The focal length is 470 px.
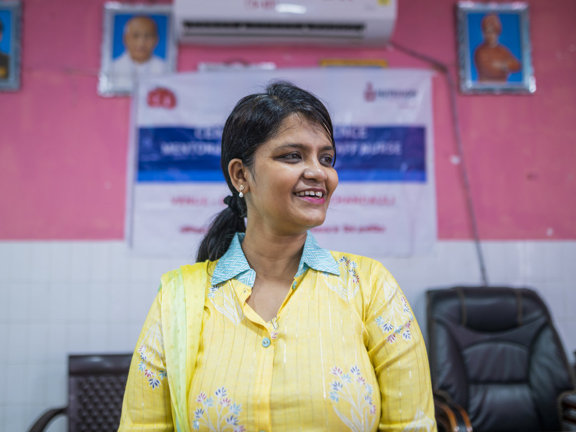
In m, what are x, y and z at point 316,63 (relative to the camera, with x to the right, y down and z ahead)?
(0.17, -0.96, 2.97)

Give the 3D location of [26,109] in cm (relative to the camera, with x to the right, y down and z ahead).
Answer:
(-164, -67, 284)

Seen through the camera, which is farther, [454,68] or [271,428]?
[454,68]

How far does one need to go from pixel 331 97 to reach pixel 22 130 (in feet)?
6.36

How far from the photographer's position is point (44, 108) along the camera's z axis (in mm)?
2841

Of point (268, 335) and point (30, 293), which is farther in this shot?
point (30, 293)

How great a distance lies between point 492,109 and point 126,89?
2.31 m

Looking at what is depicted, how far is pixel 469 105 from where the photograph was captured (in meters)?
3.02

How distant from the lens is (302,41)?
2.92 meters

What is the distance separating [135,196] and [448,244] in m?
1.94

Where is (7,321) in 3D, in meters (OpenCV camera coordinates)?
(-1.68, 0.63, 2.70)

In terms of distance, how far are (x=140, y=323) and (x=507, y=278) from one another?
2249 mm

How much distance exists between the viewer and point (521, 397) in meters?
2.43

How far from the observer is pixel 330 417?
96cm

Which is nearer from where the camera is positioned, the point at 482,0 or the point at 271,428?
the point at 271,428

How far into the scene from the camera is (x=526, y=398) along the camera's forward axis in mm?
2431

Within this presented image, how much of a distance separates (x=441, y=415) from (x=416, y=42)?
220 centimetres

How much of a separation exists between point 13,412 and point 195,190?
66.4 inches

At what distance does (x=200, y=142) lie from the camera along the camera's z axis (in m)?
2.85

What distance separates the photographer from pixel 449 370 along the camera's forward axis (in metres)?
2.37

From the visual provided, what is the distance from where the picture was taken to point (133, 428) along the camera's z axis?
1.01 metres
